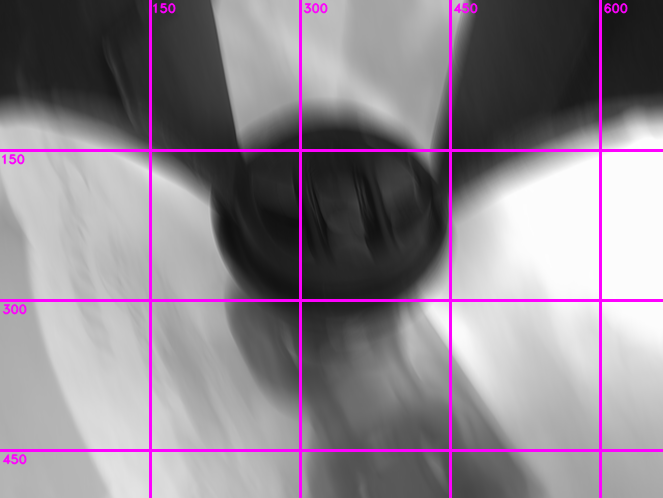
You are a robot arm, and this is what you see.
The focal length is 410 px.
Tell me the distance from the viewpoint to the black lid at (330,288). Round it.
About 14 cm.

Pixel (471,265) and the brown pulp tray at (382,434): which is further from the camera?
Pixel (471,265).

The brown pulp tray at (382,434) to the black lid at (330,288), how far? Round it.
About 12 cm.

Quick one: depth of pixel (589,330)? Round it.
About 25 cm.

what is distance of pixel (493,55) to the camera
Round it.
About 10 cm.

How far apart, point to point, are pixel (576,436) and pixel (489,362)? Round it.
About 6 cm.

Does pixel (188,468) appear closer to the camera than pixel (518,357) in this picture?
Yes.

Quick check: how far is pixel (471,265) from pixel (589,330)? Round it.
About 8 cm.

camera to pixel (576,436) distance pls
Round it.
About 24 cm.

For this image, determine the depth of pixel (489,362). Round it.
About 27 cm.

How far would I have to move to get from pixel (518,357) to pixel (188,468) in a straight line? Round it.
About 20 cm.

